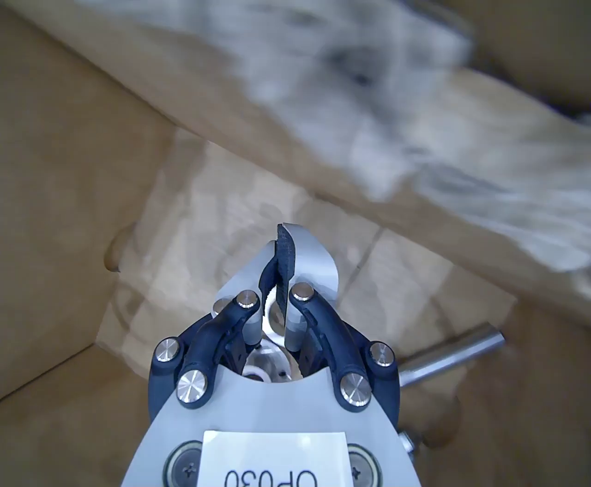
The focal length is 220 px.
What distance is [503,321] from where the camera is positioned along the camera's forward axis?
154 millimetres

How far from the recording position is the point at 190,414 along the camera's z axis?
62 mm

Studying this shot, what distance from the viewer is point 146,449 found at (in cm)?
5.7

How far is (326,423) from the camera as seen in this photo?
6.1cm

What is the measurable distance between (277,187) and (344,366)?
13.1 cm

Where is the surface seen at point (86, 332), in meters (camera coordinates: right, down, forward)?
(-0.172, 0.088, 0.188)

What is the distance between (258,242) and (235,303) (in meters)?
0.09

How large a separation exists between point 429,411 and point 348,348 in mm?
172

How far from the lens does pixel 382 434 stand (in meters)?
0.06

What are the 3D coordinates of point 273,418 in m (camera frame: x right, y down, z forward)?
(-0.003, 0.053, 0.062)

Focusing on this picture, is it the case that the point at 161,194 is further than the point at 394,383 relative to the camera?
Yes

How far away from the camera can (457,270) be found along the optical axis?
156 millimetres

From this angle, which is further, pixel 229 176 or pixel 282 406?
pixel 229 176

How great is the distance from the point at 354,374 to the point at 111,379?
0.764 ft

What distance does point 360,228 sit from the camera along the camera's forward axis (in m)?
0.16

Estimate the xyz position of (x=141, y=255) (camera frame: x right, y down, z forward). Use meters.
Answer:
(-0.120, 0.018, 0.188)

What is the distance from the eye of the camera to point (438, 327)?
159 mm

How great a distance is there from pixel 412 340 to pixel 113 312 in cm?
25.5

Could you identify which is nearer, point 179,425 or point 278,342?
point 179,425

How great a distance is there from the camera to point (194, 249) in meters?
0.18

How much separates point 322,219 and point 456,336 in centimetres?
13.8
